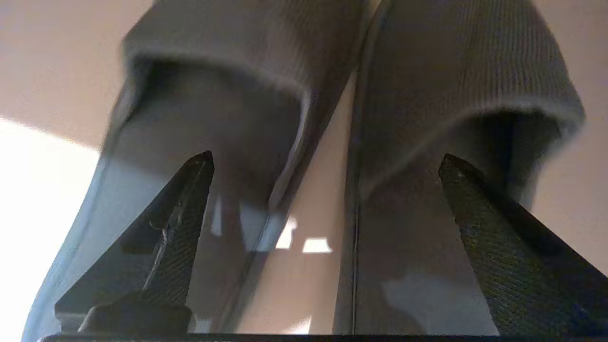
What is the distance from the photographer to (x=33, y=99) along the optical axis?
13.4cm

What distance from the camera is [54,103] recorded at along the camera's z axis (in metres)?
0.14

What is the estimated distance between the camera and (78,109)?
0.14m

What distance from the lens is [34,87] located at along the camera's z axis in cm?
13.4

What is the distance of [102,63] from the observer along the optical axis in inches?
5.48

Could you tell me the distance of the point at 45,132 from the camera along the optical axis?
0.14 m

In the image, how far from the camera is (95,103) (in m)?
0.14
